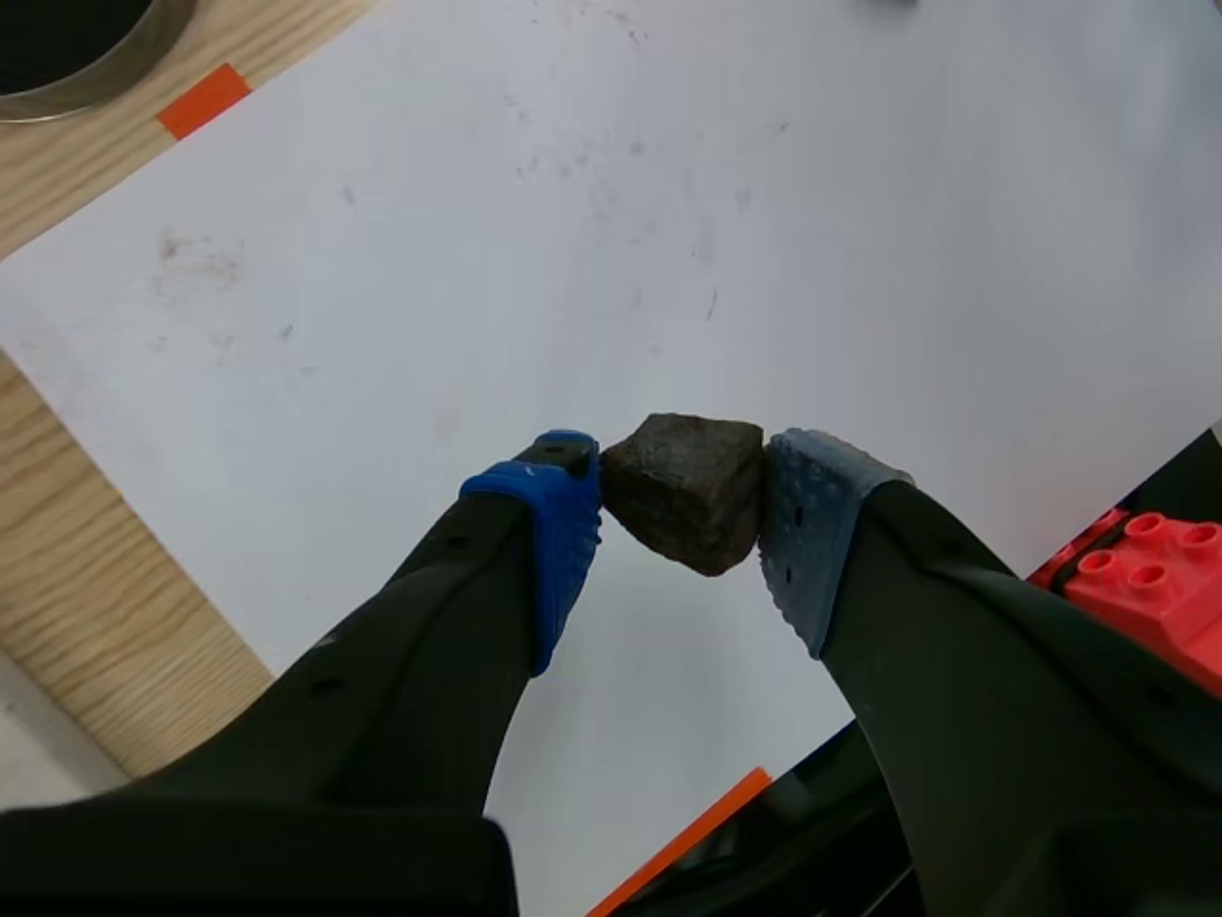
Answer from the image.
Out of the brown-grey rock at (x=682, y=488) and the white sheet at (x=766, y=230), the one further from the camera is the white sheet.
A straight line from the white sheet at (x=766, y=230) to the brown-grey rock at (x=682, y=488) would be 9.7 centimetres long.
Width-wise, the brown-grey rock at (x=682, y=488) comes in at 2.7 centimetres.
